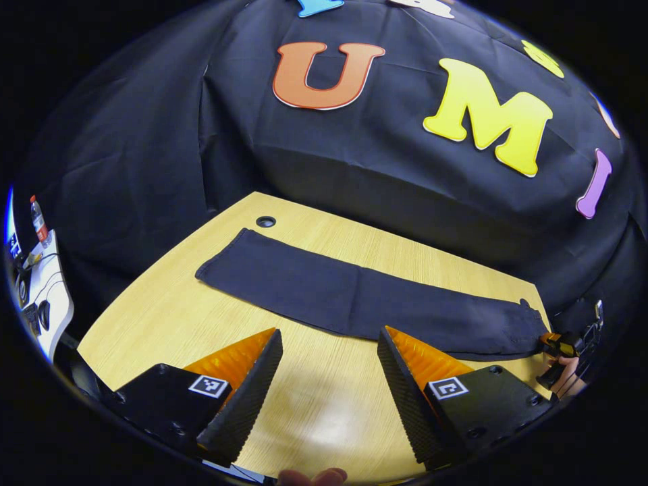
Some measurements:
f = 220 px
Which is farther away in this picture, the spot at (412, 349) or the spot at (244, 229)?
The spot at (244, 229) lies farther out.

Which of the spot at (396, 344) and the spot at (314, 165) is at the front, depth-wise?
That would be the spot at (396, 344).

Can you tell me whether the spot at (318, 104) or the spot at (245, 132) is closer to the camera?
The spot at (318, 104) is the nearer one.

